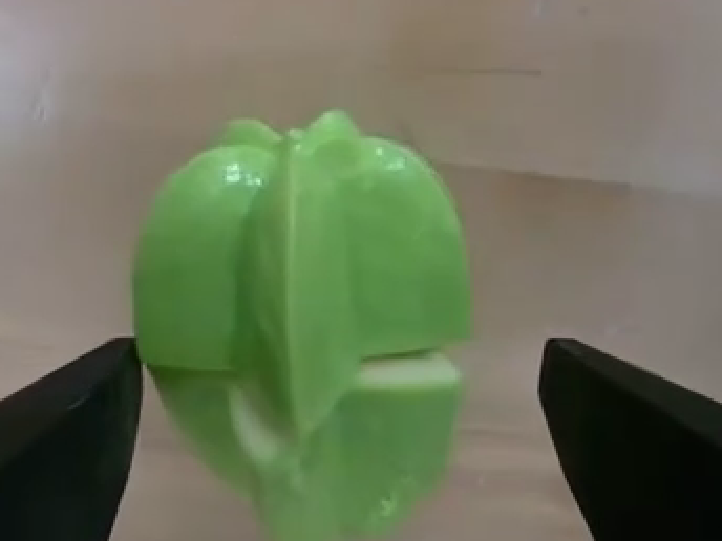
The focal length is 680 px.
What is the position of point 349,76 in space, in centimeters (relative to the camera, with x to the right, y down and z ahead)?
(-0.2, -3.4, 11.7)

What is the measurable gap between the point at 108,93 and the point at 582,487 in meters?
0.099

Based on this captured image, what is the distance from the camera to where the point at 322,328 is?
8.9cm

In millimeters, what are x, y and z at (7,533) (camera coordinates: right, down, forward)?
(-34, 25, 62)

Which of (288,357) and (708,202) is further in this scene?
(708,202)

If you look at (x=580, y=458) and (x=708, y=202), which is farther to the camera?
(x=708, y=202)

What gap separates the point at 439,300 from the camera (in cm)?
9.7

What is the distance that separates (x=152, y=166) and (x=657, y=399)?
3.49 inches

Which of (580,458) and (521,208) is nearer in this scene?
(580,458)

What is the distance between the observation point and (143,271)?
9.3 centimetres

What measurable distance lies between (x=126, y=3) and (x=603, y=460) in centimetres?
10.2

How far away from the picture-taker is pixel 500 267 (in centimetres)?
13.2

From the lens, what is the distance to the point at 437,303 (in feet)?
0.317

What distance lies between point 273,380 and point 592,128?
0.073 metres

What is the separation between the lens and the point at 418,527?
0.156m

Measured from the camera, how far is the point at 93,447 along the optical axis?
8.2 centimetres

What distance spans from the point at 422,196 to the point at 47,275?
0.079 meters

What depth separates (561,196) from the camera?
127mm

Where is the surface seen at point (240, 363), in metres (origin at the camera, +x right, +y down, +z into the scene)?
(-0.017, 0.013, 0.094)

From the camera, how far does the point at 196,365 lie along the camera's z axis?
96 mm

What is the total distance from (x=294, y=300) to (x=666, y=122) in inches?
3.06
